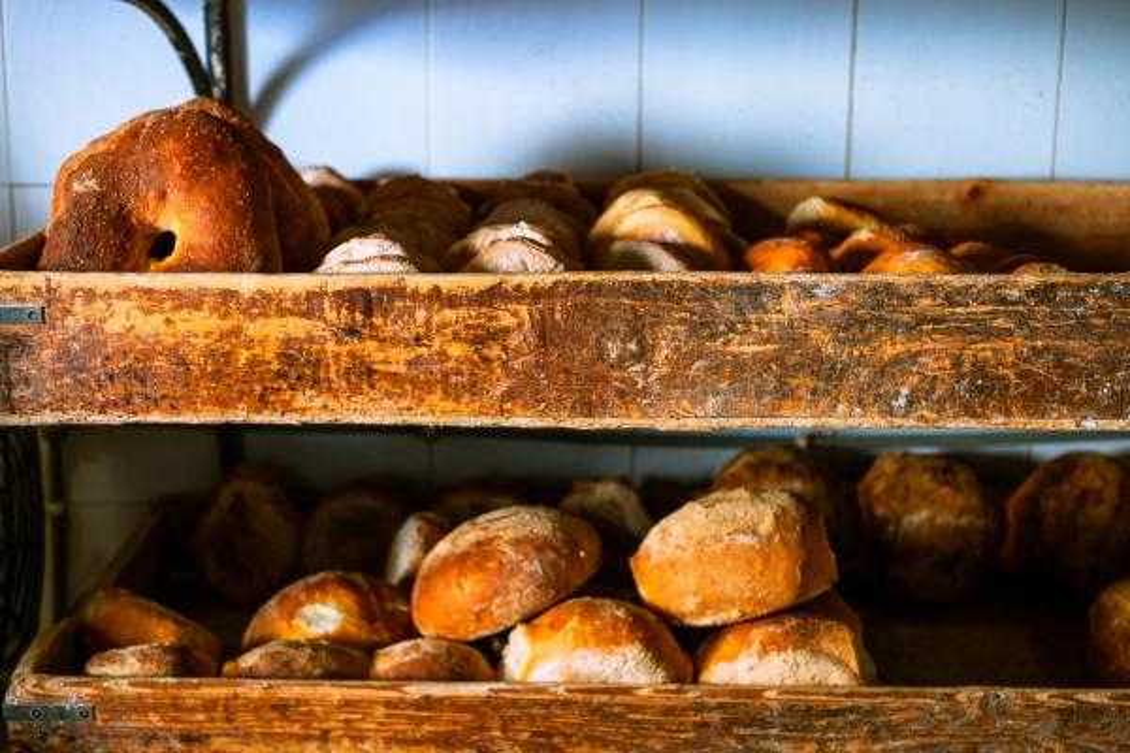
(1) The crusty bread loaf near column 733, row 558 — real length?
Solution: approx. 24 cm
(2) How long do you think the baked bread roll near column 166, row 200 is?
Solution: approx. 32 cm
(3) So how far away from us is the baked bread roll near column 166, row 200 in this picture?
Solution: approx. 214 cm
